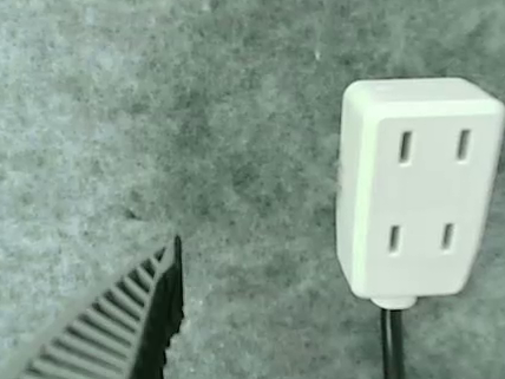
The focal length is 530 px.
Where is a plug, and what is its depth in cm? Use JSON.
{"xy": [420, 138], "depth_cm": 9.9}
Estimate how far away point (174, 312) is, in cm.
10.7
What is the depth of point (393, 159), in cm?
10.0
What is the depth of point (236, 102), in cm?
11.6
